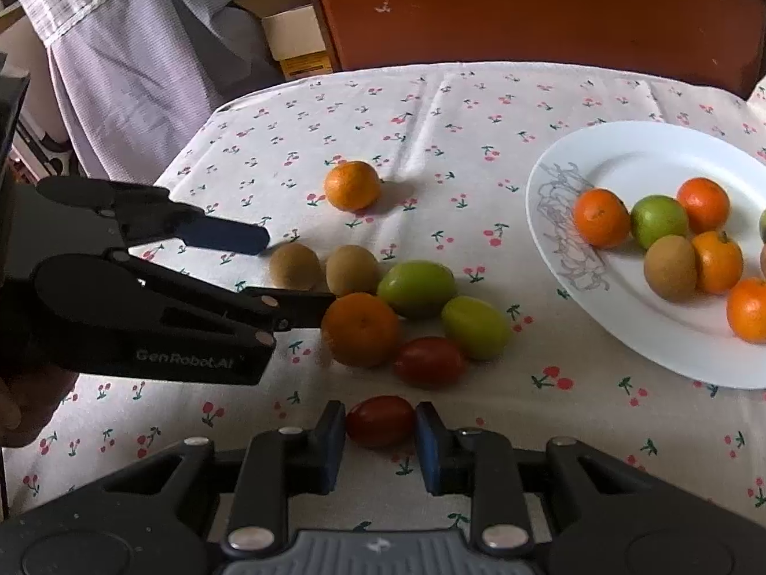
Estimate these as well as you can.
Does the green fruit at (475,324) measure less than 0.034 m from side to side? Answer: Yes
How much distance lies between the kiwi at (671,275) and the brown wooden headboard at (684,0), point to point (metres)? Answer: 0.286
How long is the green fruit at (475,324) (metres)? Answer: 0.031
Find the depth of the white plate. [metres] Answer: 0.232
